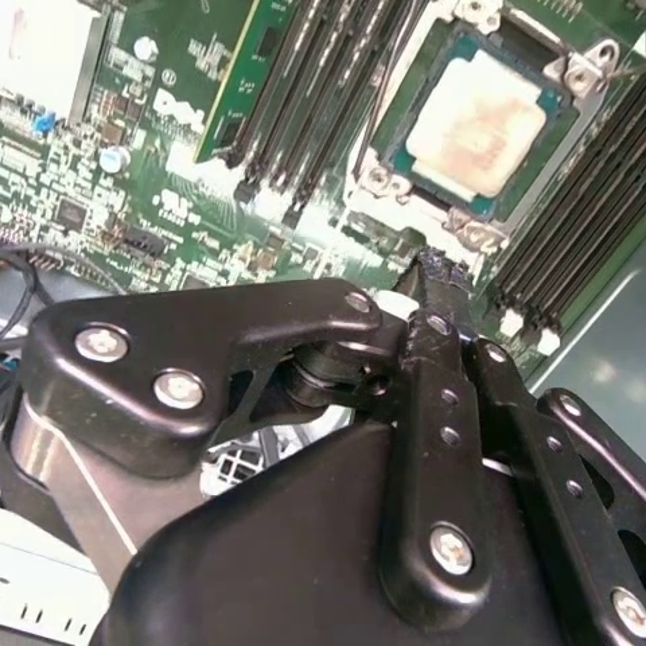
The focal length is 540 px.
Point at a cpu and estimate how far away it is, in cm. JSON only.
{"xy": [481, 124], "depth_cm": 20.1}
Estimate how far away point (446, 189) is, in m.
0.215
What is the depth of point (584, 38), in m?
0.193
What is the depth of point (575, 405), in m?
0.120
